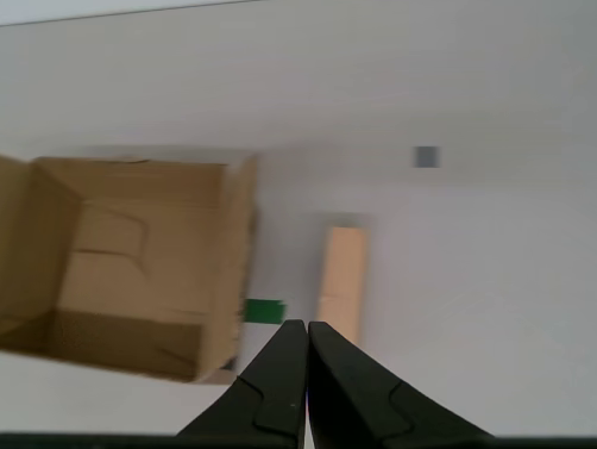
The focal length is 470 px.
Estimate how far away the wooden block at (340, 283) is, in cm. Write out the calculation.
Actual span ≈ 3.7 cm
Edges: (322, 282), (363, 286)
Span in pixels = √((363 − 322)² + (286 − 282)²) = 41 px
Depth = focal length × actual span / span in pixels = 470 × 3.7 / 41 = 42.4 cm
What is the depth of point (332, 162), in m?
0.53
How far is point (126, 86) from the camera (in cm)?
63.2
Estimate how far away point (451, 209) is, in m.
0.48
